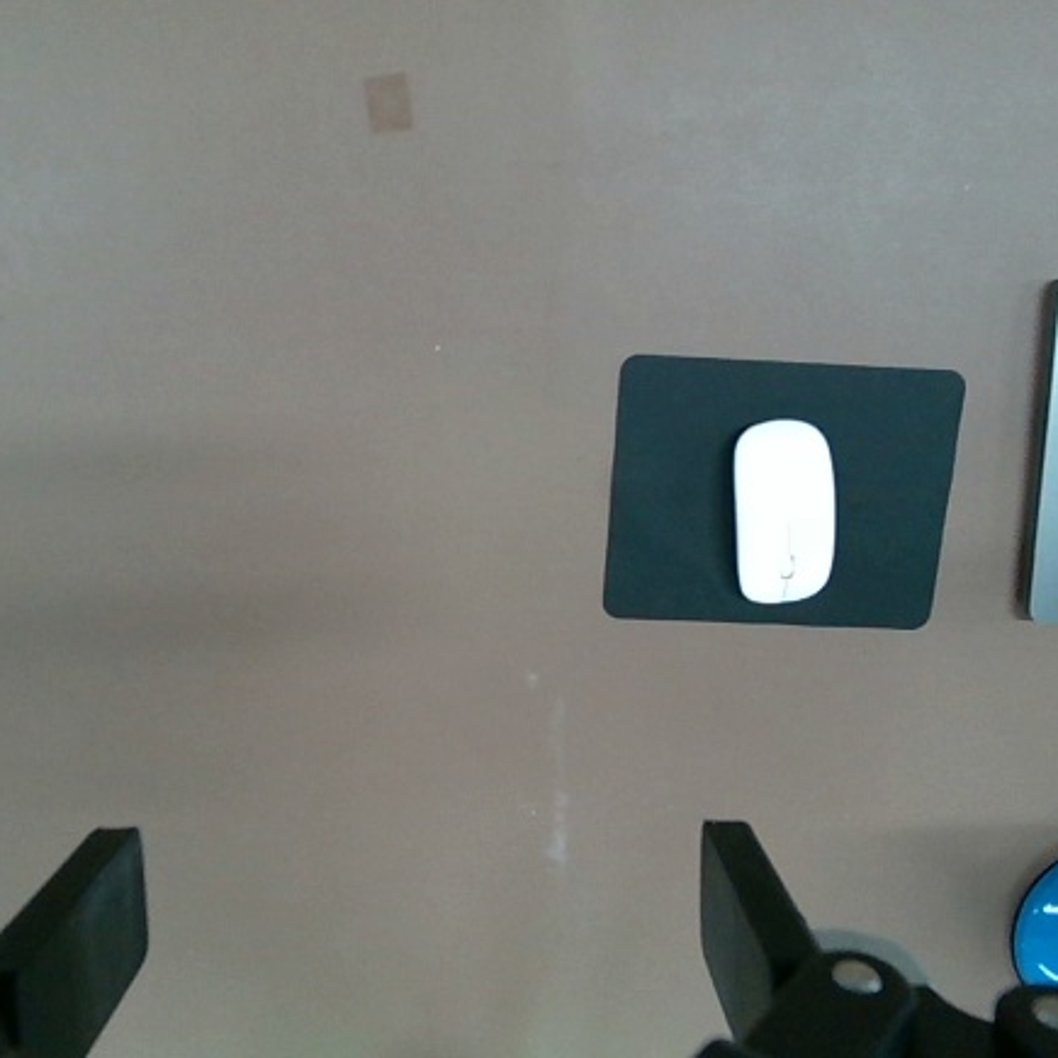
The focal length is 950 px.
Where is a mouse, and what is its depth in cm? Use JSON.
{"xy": [784, 514], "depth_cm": 55.1}
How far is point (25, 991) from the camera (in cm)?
11.4
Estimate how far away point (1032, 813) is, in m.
0.620
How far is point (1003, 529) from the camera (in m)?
0.577
